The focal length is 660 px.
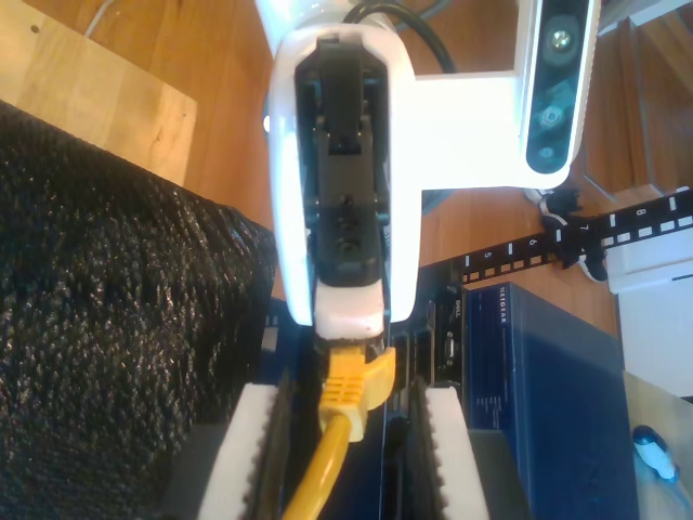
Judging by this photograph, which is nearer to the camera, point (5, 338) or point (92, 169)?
point (5, 338)

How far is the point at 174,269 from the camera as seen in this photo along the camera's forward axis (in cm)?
56.5

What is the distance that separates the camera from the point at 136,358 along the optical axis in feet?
1.731

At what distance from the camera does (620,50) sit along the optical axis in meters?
3.410

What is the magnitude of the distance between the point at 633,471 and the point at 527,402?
213mm

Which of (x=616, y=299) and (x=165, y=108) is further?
(x=616, y=299)

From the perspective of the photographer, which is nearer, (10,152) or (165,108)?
(10,152)

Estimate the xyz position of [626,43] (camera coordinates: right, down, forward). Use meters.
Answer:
(1.399, -1.098, 3.418)

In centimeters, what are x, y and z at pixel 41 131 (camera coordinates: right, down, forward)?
(-23.5, -9.5, 50.0)

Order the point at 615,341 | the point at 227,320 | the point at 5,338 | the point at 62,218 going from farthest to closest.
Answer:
the point at 615,341, the point at 227,320, the point at 62,218, the point at 5,338

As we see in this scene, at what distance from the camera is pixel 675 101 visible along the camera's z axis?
3669 millimetres

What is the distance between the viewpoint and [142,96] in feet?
2.263

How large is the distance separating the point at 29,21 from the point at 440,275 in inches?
17.42

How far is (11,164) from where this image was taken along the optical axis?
47.9cm

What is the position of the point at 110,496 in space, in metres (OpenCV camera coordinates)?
(-0.181, 0.178, 0.496)

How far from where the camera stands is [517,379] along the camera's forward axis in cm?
52.6

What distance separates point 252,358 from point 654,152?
10.681ft

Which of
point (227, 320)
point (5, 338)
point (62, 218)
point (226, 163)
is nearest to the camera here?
point (5, 338)

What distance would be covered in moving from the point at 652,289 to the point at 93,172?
292.9cm

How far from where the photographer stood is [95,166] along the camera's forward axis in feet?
1.731

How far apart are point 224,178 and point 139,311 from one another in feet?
4.302

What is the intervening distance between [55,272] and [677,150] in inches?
147.51

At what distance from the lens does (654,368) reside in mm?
2898
